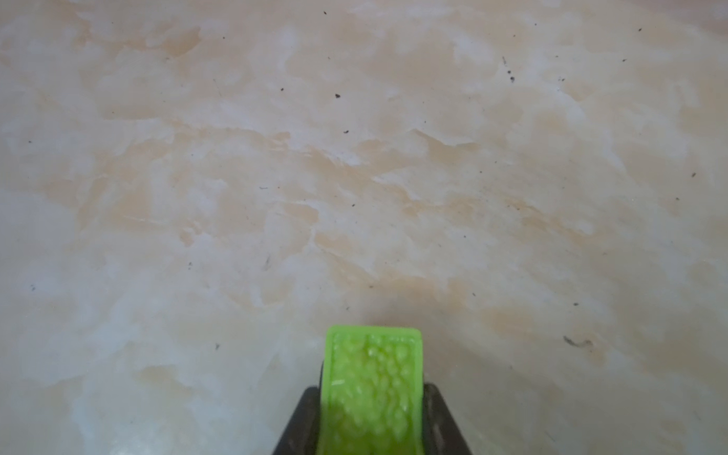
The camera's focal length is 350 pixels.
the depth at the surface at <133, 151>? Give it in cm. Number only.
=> 15.2
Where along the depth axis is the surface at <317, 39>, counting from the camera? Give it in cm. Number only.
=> 17.1
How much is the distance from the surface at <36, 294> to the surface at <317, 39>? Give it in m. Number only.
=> 0.153
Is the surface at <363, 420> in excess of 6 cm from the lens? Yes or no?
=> yes
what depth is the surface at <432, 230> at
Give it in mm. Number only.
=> 135
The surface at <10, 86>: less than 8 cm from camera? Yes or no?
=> no
